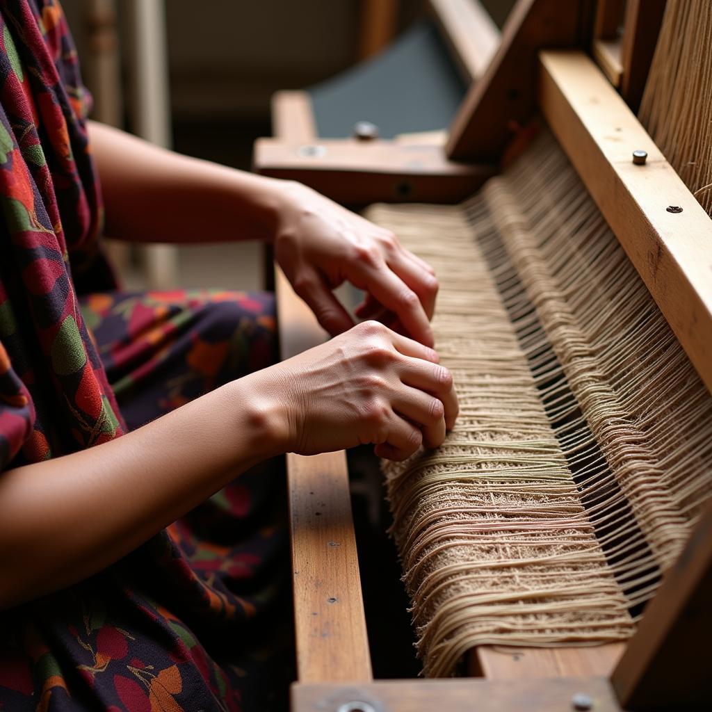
Question: please estimate depth for the light wooden plank near (321,537)
A rough figure will do.
Answer: about 4 feet

